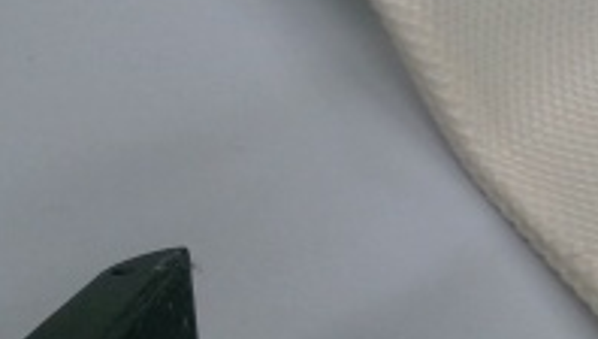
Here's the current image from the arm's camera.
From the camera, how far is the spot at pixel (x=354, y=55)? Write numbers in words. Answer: Twenty-two centimetres.
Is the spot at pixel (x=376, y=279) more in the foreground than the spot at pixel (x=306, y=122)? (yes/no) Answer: Yes.
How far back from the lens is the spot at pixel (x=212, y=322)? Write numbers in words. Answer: Sixteen centimetres.
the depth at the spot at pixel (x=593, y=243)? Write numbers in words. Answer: Seventeen centimetres.
